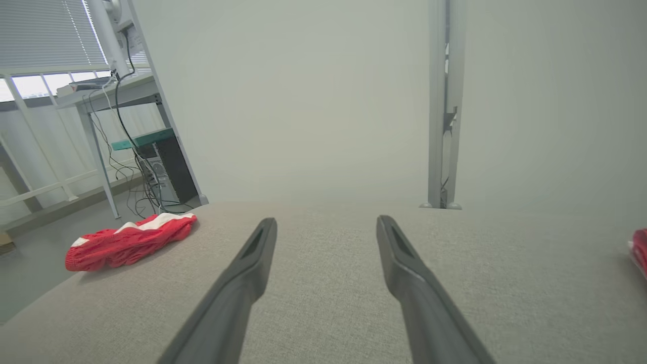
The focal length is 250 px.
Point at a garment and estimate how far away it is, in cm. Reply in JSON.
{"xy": [127, 242], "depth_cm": 38.6}
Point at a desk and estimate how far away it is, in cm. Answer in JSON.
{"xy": [101, 91], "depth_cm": 114.8}
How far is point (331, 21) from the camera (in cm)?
62.2
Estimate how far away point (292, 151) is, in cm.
83.4
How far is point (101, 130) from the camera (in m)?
1.99
